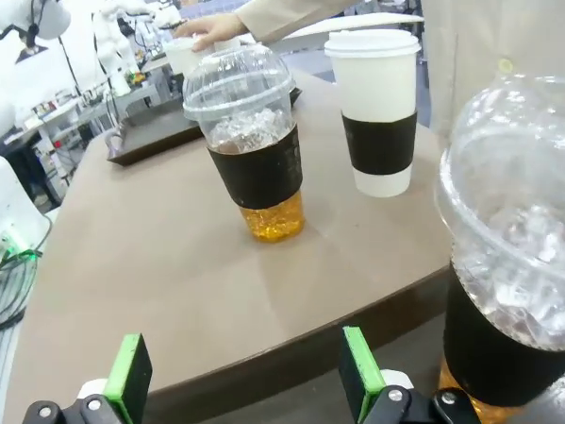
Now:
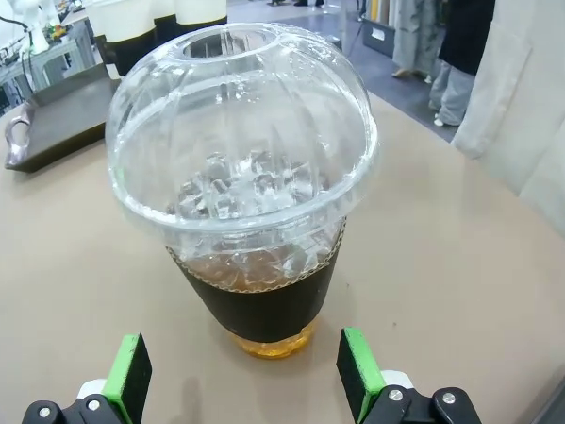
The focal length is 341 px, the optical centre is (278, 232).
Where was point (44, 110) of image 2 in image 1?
[133, 129]
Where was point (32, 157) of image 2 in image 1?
[127, 153]
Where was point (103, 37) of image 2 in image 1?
[181, 75]
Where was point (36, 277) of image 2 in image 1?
[126, 217]
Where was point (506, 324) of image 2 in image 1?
[448, 228]
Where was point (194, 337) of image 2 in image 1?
[225, 235]
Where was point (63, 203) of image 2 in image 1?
[150, 180]
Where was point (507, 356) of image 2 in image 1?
[446, 247]
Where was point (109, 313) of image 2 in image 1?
[174, 229]
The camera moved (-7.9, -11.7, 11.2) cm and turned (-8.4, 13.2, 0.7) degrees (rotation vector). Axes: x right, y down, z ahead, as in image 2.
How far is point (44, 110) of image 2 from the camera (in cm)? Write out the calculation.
Match in image 1: (133, 129)
Lens distortion: too large to triangulate
Estimated depth ≈ 48.5 cm
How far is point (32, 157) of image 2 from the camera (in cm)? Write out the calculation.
Match in image 1: (127, 153)
Lens distortion: too large to triangulate
Estimated depth ≈ 33.9 cm
